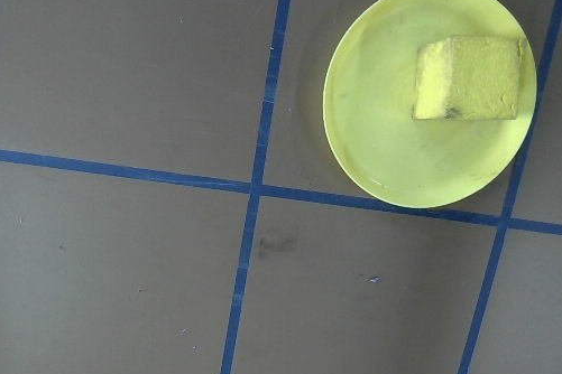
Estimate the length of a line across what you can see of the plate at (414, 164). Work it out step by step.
True span ≈ 18.2 cm
Edges: (323, 97), (535, 97)
Apparent span = 535 − 323 = 212 px
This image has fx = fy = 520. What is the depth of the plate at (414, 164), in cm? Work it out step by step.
Depth = focal length × true span ÷ apparent span = 520 × 18.2 ÷ 212 = 44.6 cm
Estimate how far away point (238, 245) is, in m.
0.48
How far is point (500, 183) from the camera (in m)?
0.48
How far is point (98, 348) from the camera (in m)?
0.50
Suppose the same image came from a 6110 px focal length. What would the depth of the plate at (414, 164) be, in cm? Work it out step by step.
Depth = focal length × true span ÷ apparent span = 6110 × 18.2 ÷ 212 = 524.5 cm
